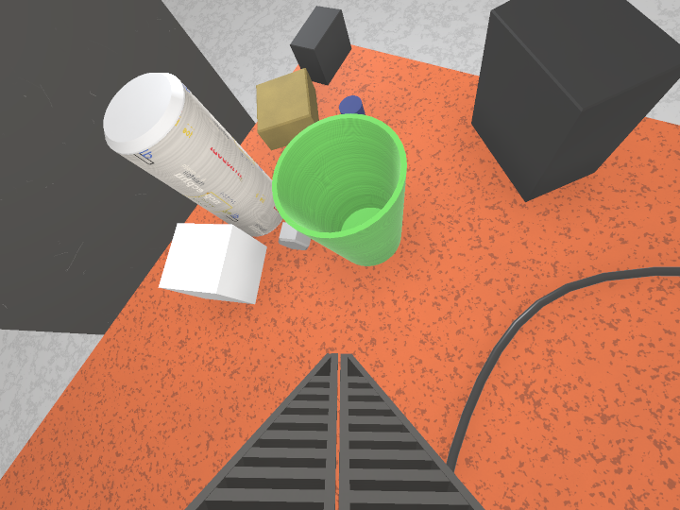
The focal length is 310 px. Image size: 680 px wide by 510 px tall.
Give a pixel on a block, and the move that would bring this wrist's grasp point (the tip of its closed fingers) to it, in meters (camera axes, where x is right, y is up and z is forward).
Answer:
[214,263], offset (-0.090, 0.036, 0.103)

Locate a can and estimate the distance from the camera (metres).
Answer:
(190, 151), 0.174 metres

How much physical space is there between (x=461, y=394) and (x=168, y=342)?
9.59 inches

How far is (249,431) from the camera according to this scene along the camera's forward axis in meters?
0.23

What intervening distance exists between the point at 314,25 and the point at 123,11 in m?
0.37

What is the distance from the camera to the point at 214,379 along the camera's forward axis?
9.89 inches

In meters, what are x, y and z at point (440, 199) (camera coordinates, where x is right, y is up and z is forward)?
(0.080, 0.044, 0.243)

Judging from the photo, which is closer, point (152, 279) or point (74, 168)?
point (152, 279)

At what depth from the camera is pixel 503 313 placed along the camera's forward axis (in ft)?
0.68

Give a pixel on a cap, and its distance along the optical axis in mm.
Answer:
(351, 106), 260 mm

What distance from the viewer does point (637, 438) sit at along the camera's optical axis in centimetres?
17.1

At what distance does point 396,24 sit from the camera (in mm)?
1397

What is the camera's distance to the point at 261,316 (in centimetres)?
25.6

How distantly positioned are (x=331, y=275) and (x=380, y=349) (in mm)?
69

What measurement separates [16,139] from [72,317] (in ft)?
1.13

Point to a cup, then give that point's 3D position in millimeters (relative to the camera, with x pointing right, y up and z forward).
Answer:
[345,186], at (4, 50, 226)

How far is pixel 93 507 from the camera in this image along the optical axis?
247mm

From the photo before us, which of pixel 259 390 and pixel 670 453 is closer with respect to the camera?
pixel 670 453

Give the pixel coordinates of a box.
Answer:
[567,86]

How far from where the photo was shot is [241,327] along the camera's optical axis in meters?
0.26

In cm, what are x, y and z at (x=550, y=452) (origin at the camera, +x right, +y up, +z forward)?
(12.3, -11.6, 18.0)

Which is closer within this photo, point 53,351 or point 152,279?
point 152,279
